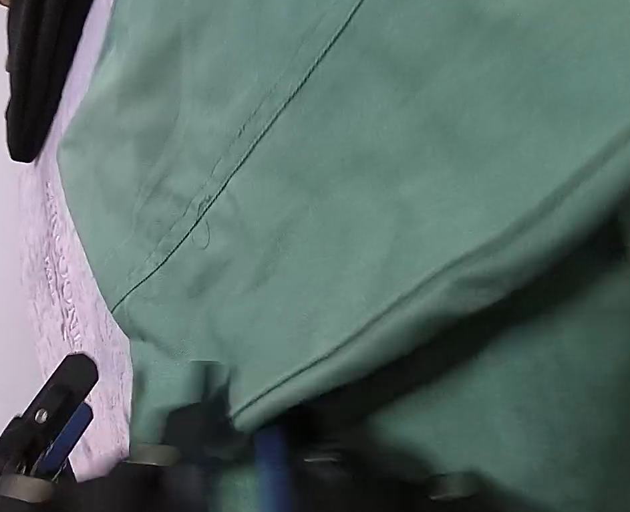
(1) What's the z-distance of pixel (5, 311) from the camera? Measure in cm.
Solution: About 100.6 centimetres.
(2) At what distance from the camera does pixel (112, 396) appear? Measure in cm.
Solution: About 22.3 centimetres.
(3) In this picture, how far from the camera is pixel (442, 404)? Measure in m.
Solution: About 0.082 metres.
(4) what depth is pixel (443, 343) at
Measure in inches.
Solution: About 3.1 inches.
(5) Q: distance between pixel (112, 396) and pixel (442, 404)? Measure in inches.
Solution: About 8.4 inches.
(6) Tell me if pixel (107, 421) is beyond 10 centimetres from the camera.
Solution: Yes.
